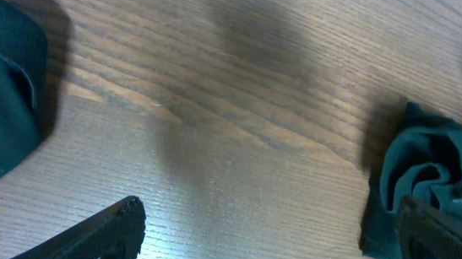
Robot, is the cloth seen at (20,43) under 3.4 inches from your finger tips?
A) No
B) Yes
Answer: A
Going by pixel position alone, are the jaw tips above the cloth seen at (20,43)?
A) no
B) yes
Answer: A
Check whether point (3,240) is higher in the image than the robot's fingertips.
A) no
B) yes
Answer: A
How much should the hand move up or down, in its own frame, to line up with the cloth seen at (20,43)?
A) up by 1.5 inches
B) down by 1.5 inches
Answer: A
